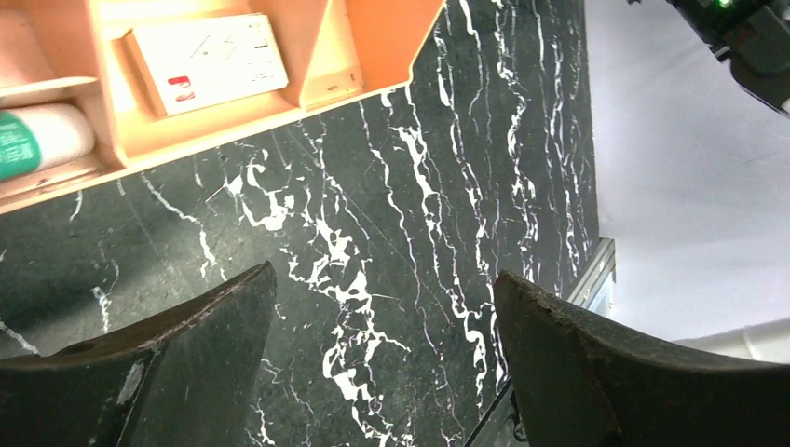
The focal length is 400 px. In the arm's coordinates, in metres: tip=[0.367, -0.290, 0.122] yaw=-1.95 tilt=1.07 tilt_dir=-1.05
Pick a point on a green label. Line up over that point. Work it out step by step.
Green label: at (20, 151)
Where the gripper would land: (244, 247)
Offset right in the image ≈ -0.091 m
Offset up in the image ≈ 0.044 m
Image right, in the arm's axes = (cos(yaw), sin(yaw)) = (cos(-1.95), sin(-1.95)) = (-0.370, -0.929)
Image up, in the arm's axes = (-sin(yaw), cos(yaw)) = (0.929, -0.370)
Move = offset right × image right + offset up × image up = -0.091 × (-0.370, -0.929) + 0.044 × (0.929, -0.370) = (0.075, 0.068) m
Goal = tip + move = (0.367, -0.290) + (0.075, 0.068) = (0.442, -0.222) m
Length of the move = √(0.075² + 0.068²) = 0.101 m
Already lined up (within 0.02 m)? 0.101 ≥ 0.02, so no
